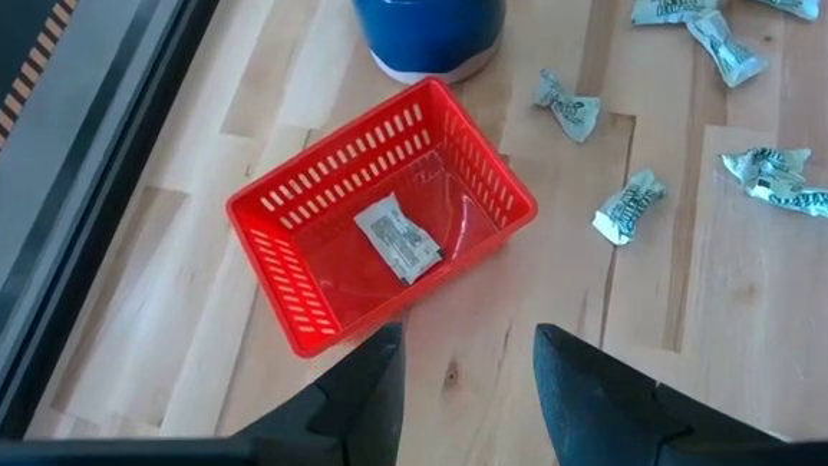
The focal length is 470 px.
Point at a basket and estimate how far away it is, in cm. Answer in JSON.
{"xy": [399, 238], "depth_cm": 30.6}
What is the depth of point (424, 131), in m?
0.313
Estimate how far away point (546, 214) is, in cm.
30.6
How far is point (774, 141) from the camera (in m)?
0.296
